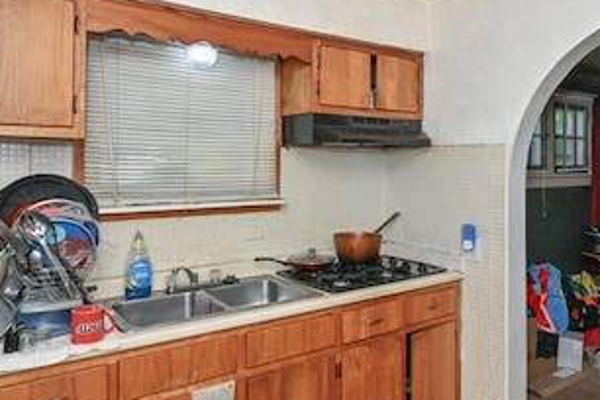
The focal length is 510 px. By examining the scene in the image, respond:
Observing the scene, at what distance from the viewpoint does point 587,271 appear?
460 cm

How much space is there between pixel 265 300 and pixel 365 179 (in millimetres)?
1024

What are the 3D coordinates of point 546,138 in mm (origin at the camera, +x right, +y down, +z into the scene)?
(2250, -564, 4337)

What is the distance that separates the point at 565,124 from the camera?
450cm

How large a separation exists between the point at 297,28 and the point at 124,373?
5.45ft

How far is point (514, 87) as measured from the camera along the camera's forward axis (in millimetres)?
2405

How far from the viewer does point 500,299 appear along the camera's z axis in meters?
2.52

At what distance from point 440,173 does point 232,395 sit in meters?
1.59

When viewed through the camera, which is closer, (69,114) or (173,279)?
(69,114)

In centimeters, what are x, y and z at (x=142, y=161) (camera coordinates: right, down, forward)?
(-72, -19, 251)

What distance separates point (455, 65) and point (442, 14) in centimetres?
34

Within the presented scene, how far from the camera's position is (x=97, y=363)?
184cm

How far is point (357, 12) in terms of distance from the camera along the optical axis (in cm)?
265

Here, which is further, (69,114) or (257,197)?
(257,197)

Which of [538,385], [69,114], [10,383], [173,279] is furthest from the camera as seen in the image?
[538,385]

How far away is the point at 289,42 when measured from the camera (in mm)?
2516

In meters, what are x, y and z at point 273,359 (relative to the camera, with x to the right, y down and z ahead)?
(-0.09, 0.64, 2.18)

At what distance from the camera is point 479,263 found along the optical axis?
8.65 feet

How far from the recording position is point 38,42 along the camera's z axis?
196 cm

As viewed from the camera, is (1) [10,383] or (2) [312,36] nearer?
(1) [10,383]

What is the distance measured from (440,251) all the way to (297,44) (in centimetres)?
140

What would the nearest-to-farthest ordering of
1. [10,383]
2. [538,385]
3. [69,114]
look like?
[10,383]
[69,114]
[538,385]

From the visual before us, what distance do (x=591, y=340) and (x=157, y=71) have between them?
3.64 metres
